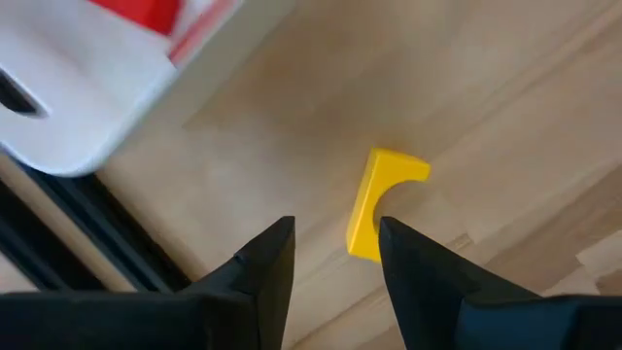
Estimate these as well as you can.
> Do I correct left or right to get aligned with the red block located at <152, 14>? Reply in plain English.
Left, I think.
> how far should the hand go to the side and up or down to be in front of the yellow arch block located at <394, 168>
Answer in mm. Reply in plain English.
Move the gripper 33 millimeters right and 2 millimeters up.
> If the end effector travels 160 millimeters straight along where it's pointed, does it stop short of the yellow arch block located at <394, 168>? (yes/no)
No
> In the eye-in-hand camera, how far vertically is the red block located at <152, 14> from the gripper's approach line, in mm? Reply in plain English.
Roughly 82 millimeters up.
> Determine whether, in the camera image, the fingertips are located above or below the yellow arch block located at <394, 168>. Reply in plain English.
In the camera image, the fingertips are below the yellow arch block located at <394, 168>.
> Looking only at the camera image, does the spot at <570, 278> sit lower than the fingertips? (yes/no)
Yes.
